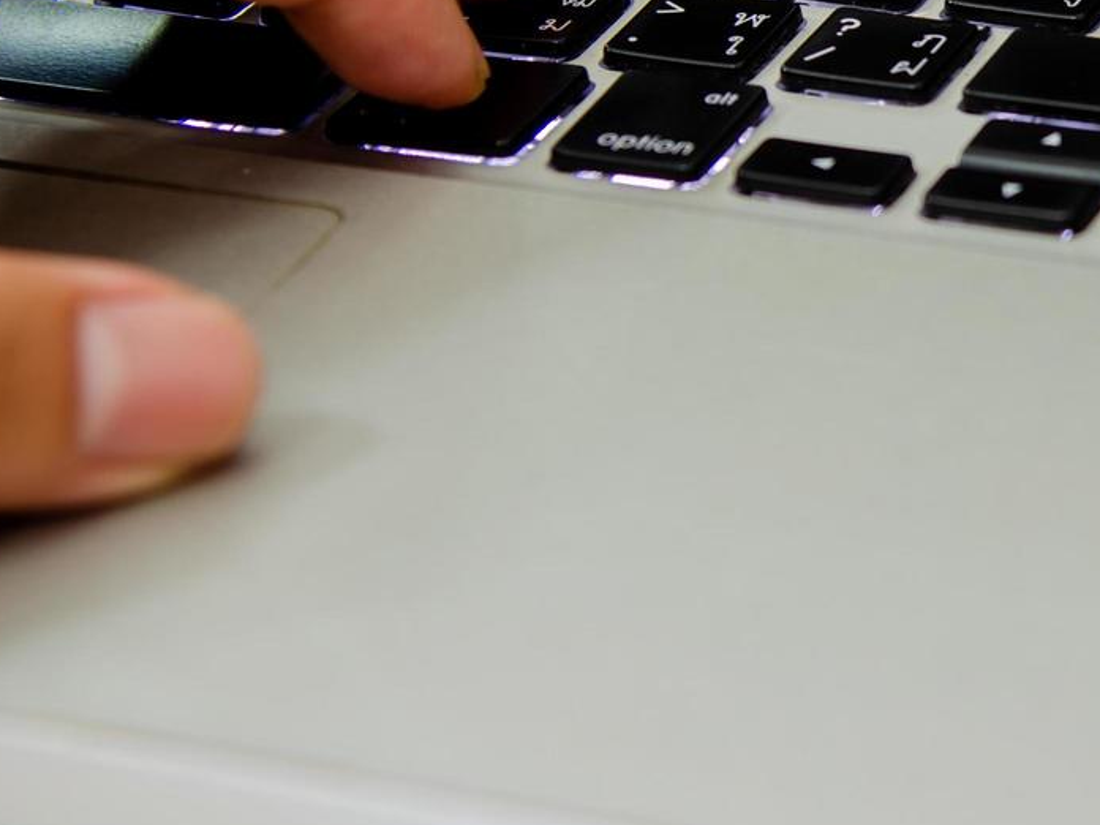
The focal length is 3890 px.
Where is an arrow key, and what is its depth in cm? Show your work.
Location: (1013, 201)
Opposite edges: (926, 193), (1099, 207)
Apparent size = √((1099 − 926)² + (207 − 193)²) = 174 px
Physical size ≈ 1.5 cm
Distance = focal length × physical size / apparent size = 3890 × 1.5 / 174 = 33.5 cm
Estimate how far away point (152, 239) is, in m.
0.36
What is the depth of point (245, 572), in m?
0.31
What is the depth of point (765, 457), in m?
0.32
